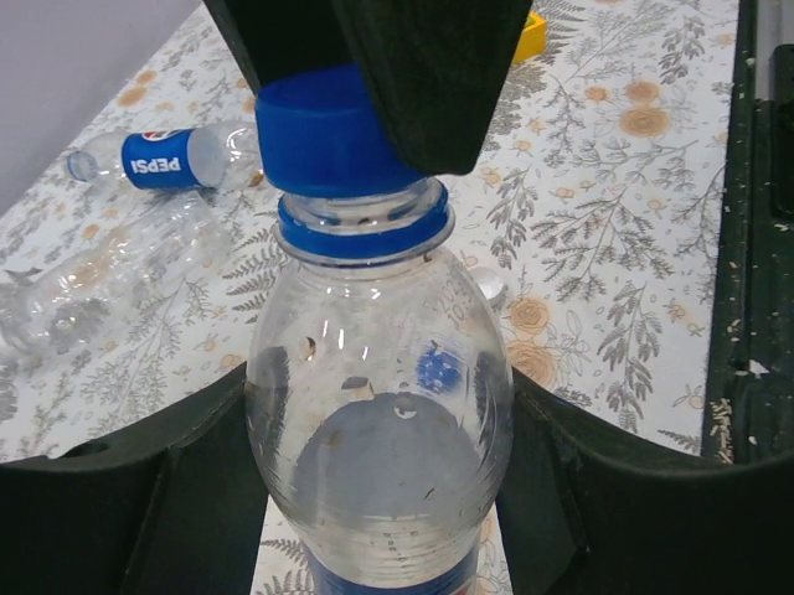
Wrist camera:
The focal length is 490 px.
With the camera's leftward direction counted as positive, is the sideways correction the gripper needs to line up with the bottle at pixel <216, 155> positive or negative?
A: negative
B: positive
B
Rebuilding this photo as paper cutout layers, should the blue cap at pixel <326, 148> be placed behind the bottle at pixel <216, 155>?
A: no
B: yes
A
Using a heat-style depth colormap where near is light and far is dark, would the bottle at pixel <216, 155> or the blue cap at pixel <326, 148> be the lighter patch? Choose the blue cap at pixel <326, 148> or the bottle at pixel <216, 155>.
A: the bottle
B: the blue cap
B
